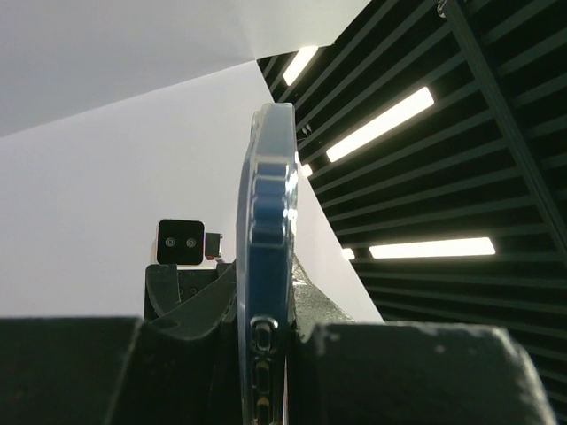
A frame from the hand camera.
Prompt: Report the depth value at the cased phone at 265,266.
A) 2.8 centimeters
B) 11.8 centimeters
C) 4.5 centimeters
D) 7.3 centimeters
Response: D

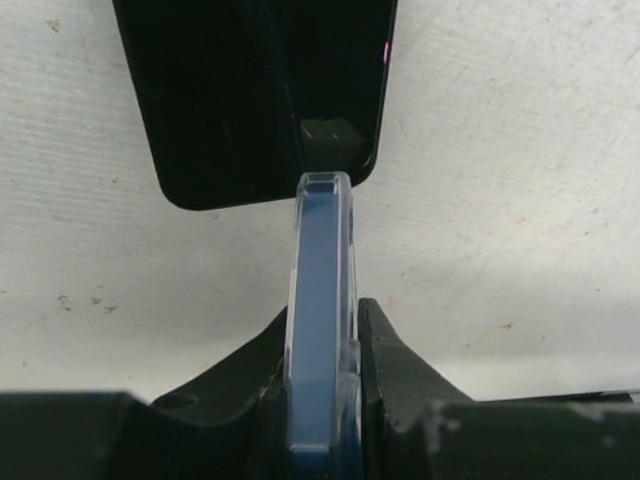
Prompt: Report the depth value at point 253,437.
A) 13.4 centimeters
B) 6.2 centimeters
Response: B

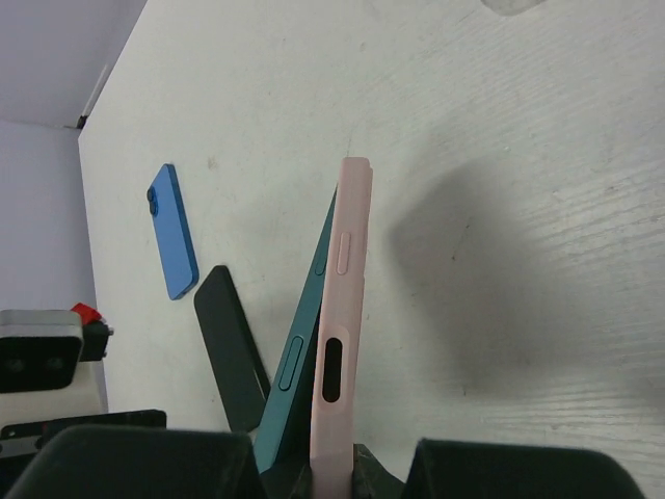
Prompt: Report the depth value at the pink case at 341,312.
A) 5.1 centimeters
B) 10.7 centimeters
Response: B

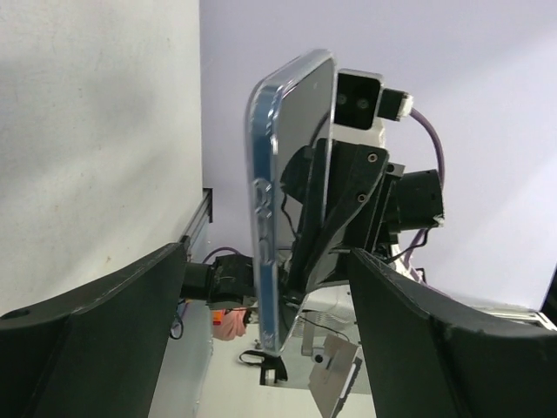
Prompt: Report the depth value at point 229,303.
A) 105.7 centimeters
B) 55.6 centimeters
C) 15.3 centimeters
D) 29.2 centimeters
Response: B

